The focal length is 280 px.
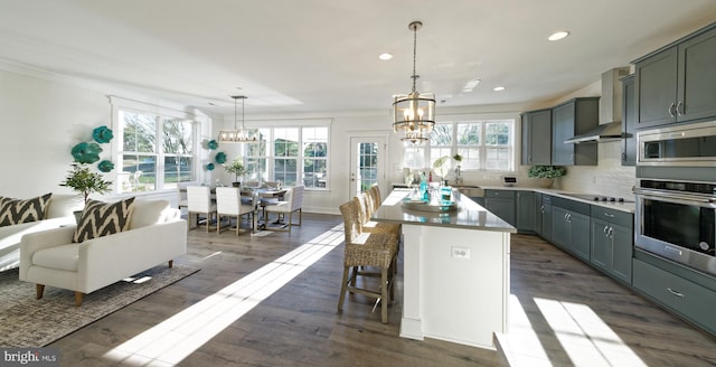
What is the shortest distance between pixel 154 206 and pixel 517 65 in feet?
15.6

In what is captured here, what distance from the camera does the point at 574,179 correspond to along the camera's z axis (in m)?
5.01

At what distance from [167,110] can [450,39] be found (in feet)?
20.1

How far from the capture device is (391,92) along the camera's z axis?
5105mm

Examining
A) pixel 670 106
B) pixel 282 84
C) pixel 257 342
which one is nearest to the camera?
pixel 257 342

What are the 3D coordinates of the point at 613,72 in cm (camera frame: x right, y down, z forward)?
(338, -147, 375)

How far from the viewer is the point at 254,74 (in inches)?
167

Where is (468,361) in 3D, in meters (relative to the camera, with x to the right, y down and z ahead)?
(0.72, 1.16, 1.85)

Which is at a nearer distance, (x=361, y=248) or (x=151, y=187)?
(x=361, y=248)

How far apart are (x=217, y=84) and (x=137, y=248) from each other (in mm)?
3063

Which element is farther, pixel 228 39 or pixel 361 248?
pixel 228 39

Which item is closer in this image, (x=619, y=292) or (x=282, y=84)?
(x=619, y=292)

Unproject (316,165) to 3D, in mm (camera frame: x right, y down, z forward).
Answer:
(-1092, -480, 7395)

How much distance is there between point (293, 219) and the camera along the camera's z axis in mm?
6484

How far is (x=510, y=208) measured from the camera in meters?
5.30

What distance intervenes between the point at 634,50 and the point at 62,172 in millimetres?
8131

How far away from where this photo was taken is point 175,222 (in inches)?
128

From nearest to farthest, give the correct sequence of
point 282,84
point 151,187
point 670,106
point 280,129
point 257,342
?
point 257,342, point 670,106, point 282,84, point 151,187, point 280,129

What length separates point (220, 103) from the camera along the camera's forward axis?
6383 mm

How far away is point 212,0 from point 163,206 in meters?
2.19

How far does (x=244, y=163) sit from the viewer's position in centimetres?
777

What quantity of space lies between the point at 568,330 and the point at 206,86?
5.81 metres

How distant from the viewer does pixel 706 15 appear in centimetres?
244
